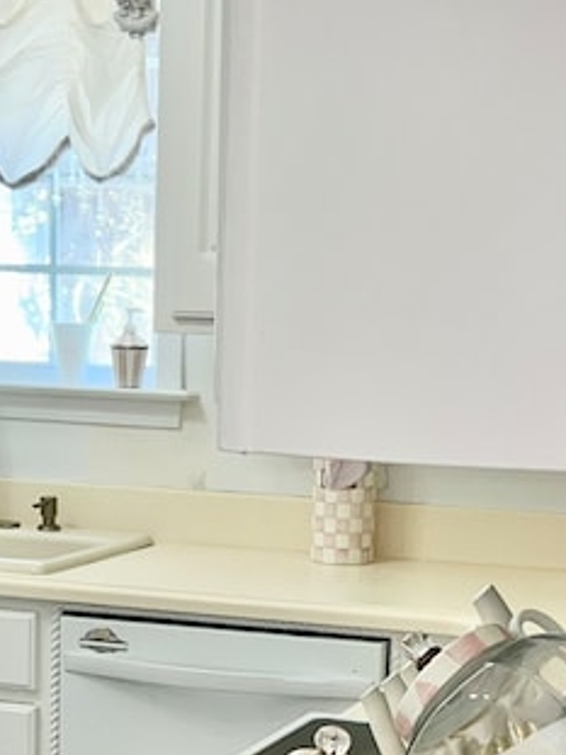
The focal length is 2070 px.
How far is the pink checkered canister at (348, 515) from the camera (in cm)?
403.5
